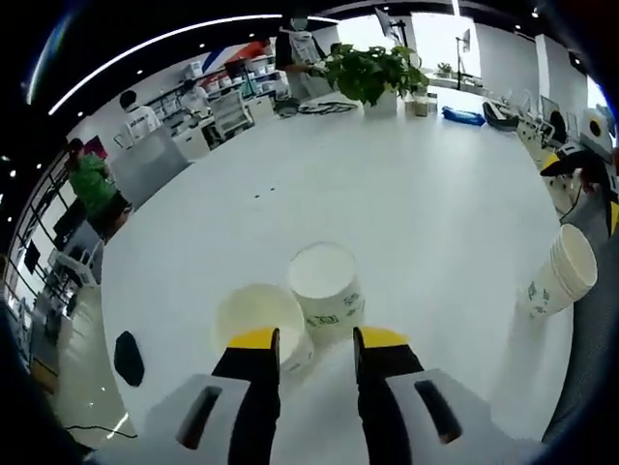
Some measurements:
Question: For this image, determine the depth of point <475, 266>. Give it in millimetres. No need to be exact.
Answer: 193

Question: How far from the camera would you say point <312, 141> is? Give it in millimetres. No need to be exact.
Answer: 556

Question: What is the depth value of point <392, 70>? Give it in millimetres. No need to be exact.
Answer: 482

